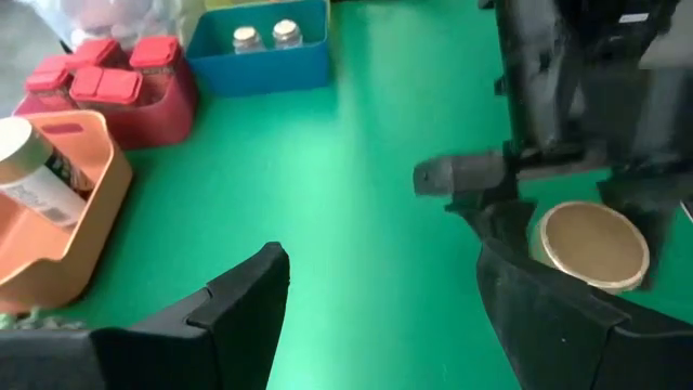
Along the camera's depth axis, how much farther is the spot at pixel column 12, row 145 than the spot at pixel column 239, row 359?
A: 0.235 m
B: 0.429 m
A
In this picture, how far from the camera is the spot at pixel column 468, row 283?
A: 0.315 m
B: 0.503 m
A
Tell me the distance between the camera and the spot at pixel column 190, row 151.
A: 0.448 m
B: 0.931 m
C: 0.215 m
A
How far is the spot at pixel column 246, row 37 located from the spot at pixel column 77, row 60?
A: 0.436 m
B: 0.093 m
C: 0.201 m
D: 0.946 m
C
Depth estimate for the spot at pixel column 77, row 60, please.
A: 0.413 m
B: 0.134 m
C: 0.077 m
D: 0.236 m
A
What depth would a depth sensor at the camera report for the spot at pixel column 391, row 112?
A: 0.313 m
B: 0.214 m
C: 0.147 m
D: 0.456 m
D
